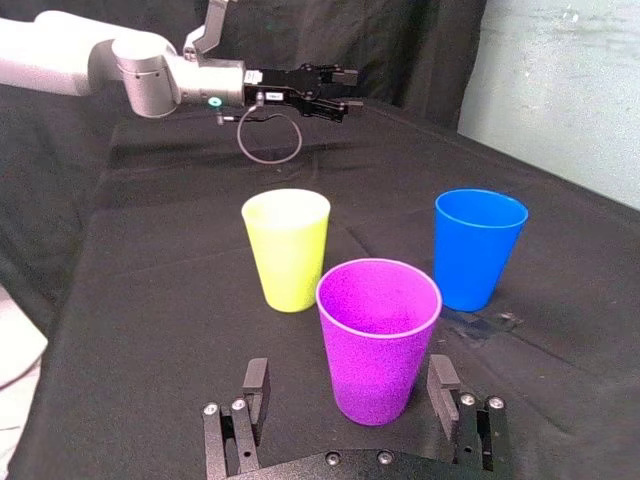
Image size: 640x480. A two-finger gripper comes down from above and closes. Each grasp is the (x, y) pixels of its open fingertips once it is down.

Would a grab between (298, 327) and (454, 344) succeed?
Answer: Yes

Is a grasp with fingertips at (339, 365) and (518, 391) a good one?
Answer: No

